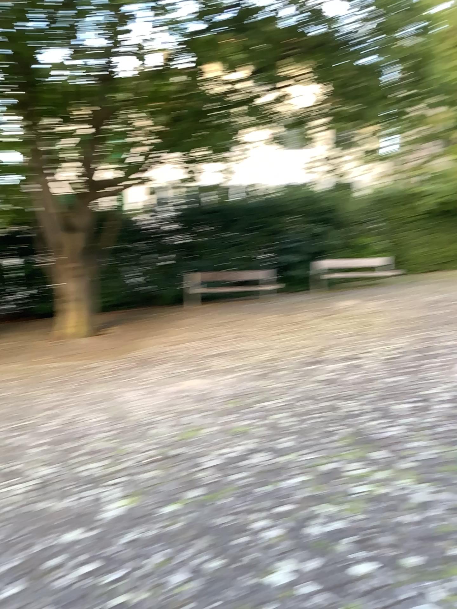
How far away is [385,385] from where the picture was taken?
4.36 meters

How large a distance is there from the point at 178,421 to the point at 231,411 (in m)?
0.43

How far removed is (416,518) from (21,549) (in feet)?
6.00

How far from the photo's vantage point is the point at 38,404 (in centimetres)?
474

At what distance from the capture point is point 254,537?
228 cm

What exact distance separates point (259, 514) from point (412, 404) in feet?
6.09

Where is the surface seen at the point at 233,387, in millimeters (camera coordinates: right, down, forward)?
(55, 854, 4793)

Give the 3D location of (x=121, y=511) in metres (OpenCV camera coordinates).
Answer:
(-0.55, 1.11, 2.62)

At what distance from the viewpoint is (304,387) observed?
4562 mm

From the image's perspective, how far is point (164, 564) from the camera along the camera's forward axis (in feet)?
7.04

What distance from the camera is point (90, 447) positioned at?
3549mm

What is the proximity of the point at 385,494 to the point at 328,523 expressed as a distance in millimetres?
399

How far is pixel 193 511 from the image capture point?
2566 millimetres

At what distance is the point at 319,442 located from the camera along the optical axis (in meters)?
3.30

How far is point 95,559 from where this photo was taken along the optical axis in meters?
2.21

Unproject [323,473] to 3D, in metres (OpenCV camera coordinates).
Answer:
(0.54, 0.99, 2.84)
